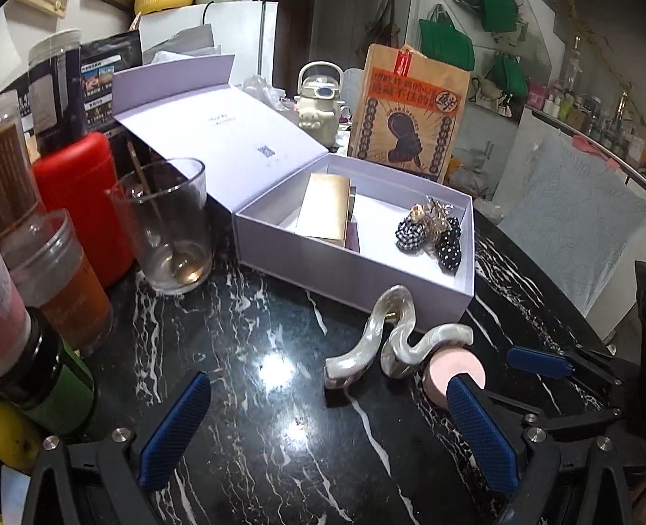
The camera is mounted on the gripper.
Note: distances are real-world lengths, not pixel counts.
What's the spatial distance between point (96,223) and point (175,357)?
5.9 inches
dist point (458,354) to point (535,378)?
4.3 inches
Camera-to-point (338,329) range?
9.4 inches
